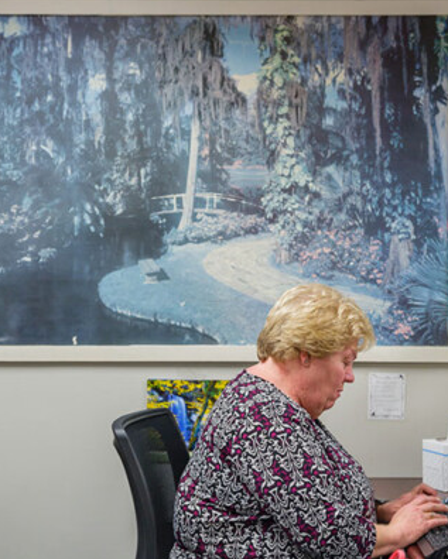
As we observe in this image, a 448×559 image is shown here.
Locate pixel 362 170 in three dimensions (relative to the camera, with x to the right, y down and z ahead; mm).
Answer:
(470, -371, 3341)

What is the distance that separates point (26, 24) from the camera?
3374 mm

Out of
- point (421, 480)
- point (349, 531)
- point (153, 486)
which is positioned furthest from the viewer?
point (421, 480)

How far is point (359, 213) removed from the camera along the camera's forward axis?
11.0 feet

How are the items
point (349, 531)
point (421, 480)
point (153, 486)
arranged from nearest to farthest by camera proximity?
point (349, 531), point (153, 486), point (421, 480)

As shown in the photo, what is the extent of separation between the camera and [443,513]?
2.38 metres

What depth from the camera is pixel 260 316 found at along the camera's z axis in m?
3.35

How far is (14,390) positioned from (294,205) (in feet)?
3.75

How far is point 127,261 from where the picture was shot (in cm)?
336

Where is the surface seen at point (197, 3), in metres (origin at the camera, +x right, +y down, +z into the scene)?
(-0.09, -0.93, 3.36)

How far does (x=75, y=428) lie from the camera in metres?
3.39

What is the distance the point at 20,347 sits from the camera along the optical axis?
336cm

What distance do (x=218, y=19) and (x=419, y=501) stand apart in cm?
179

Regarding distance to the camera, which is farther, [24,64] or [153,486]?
[24,64]

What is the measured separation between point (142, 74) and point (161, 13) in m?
0.21

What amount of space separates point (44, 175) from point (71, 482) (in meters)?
1.05

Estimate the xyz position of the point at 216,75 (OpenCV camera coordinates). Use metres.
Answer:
(-0.02, -0.69, 3.36)

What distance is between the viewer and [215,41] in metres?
3.36

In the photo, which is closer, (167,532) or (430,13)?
(167,532)

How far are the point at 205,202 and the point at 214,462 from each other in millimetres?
1440

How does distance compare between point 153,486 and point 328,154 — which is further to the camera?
point 328,154

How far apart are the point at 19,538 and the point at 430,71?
2.12 m

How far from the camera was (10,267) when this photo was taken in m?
3.37
